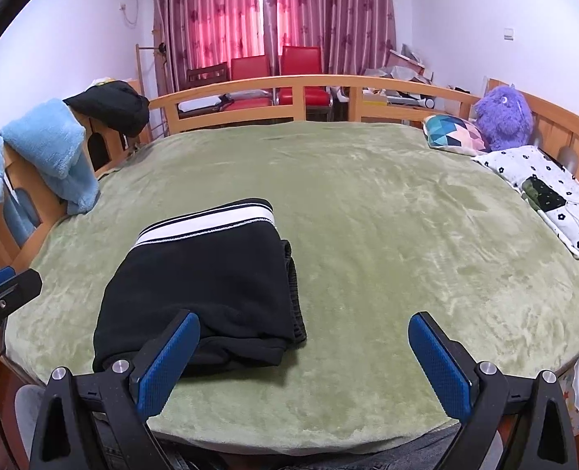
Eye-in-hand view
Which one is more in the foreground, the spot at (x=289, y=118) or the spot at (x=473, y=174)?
the spot at (x=473, y=174)
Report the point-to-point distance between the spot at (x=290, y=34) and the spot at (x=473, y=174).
209.8 cm
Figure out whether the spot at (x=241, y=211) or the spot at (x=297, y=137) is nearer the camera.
the spot at (x=241, y=211)
